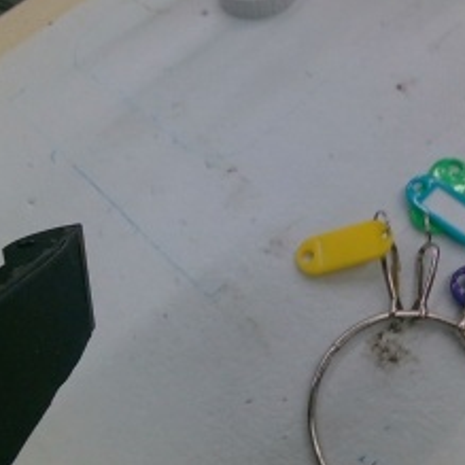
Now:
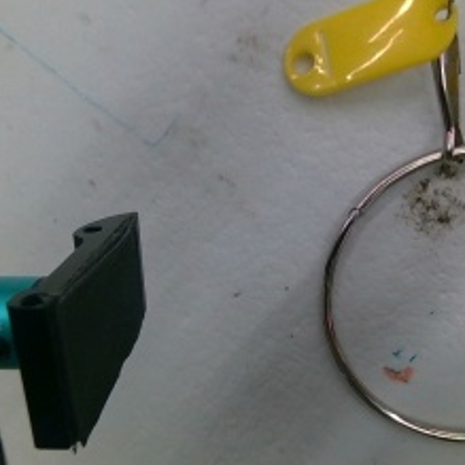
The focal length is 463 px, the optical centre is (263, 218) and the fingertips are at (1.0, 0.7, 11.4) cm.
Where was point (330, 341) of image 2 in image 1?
[312, 444]
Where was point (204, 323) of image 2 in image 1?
[223, 422]
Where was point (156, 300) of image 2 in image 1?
[190, 399]
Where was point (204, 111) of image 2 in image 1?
[244, 279]
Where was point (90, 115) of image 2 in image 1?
[174, 275]
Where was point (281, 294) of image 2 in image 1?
[280, 403]
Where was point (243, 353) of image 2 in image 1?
[247, 448]
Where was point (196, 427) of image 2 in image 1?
out of view
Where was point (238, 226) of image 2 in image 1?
[256, 352]
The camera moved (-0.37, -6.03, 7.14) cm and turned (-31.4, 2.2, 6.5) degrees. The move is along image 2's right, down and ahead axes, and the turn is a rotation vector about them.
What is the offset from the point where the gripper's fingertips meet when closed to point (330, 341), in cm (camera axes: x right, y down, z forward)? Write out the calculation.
Match in image 1: (312, 444)
Lens distortion: small
Corrected for the turn = (312, 444) rotated by (31.4, -2.2, -6.5) degrees = (299, 169)
Disparity in y = 169 - 341 = -172 px
Pixels from centre = 169 - 218 = -49 px
Depth = (focal length * move down - pixels from centre * move ahead) / disparity = (463 * (-6.03) - (-49) * 7.14) / (-172) = (-2791.89 - (-349.86)) / (-172) = -2442.03 / (-172) = 14.2 cm
Right of the camera = (x - centre x) * depth / focal length = (330 - 263) * 14.2 / 463 = 2.1 cm
Down from the camera = (y - centre y) * depth / focal length = (341 - 218) * 14.2 / 463 = 3.8 cm
Offset = (right, down, depth) - fingertips = (2.1, 3.8, 14.2) - (1.0, 0.7, 11.4) = (1.1, 3.1, 2.8) cm
Is that point where the fingertips would close? no
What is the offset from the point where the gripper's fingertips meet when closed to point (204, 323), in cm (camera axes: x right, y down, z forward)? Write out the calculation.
Match in image 1: (223, 422)
Lens distortion: small
Corrected for the turn = (223, 422) rotated by (31.4, -2.2, -6.5) degrees = (216, 161)
Disparity in y = 161 - 323 = -162 px
Pixels from centre = 161 - 218 = -57 px
Depth = (focal length * move down - pixels from centre * move ahead) / disparity = (463 * (-6.03) - (-57) * 7.14) / (-162) = (-2791.89 - (-406.98)) / (-162) = -2384.91 / (-162) = 14.7 cm
Right of the camera = (x - centre x) * depth / focal length = (204 - 263) * 14.7 / 463 = -1.9 cm
Down from the camera = (y - centre y) * depth / focal length = (323 - 218) * 14.7 / 463 = 3.3 cm
Offset = (right, down, depth) - fingertips = (-1.9, 3.3, 14.7) - (1.0, 0.7, 11.4) = (-2.9, 2.6, 3.3) cm
Is that point where the fingertips would close? no
